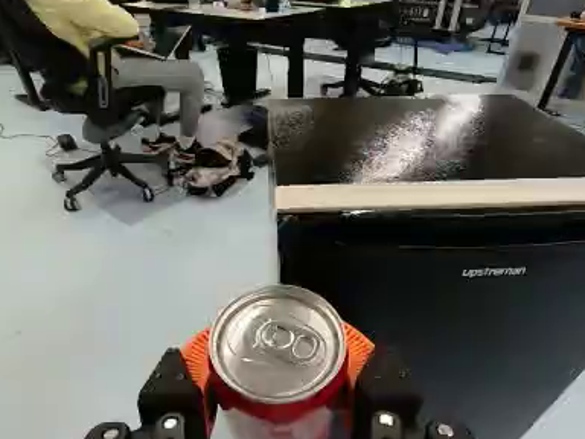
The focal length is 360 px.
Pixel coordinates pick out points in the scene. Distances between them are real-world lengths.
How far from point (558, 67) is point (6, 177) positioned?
383.1 cm

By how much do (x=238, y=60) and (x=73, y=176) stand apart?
1932 mm

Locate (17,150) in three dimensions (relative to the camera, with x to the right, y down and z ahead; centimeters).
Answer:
(-196.9, -49.2, 259.8)

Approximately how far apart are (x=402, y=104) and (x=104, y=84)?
1.498m

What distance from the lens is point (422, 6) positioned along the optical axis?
212.92 inches

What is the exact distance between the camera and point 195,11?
1991 millimetres

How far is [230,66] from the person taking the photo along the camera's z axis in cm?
356.9

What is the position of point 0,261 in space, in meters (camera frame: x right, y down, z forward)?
(-1.297, 0.183, 1.539)

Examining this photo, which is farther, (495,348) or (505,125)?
(505,125)

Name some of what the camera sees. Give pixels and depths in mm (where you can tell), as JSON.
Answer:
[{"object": "fridge", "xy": [509, 351], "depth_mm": 489}, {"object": "drink can", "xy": [278, 419]}]

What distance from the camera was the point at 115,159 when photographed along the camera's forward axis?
2041 millimetres

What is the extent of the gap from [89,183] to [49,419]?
1.325 metres

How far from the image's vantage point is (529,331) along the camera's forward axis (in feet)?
1.540

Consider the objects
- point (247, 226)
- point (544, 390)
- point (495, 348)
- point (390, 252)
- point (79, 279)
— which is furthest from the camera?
point (247, 226)

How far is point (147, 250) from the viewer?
162.5 cm

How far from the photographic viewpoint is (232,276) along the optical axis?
1.488 m

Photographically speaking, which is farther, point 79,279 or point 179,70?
point 179,70

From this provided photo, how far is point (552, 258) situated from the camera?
15.78 inches
